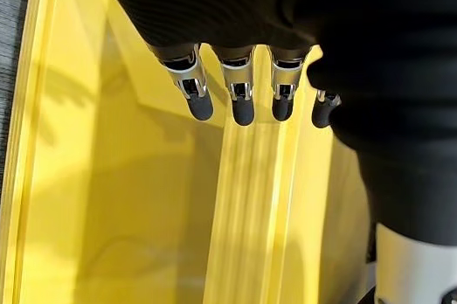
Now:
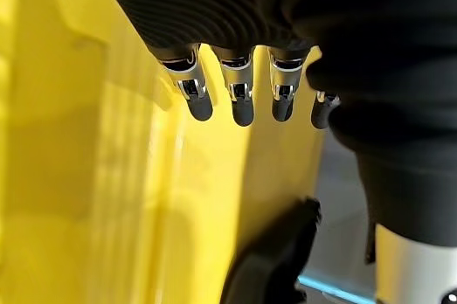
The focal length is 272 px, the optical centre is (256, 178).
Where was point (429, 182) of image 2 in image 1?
on the gripper
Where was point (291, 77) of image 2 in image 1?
on the gripper
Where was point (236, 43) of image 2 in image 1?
on the gripper
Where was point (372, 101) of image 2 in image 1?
on the gripper
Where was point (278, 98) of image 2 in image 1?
on the gripper
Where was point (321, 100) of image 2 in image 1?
on the gripper
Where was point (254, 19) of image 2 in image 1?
on the gripper
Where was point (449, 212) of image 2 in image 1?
on the gripper
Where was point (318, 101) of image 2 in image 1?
on the gripper
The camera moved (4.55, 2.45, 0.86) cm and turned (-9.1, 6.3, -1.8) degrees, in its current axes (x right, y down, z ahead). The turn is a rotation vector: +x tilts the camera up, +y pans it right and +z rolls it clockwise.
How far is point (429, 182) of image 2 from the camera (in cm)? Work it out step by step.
In image 1: it moves with the camera, so can't triangulate
Depth by eye ≈ 5.2 cm
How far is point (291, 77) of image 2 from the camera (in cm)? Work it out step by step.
In image 1: it moves with the camera, so can't triangulate
Depth by eye ≈ 14.3 cm
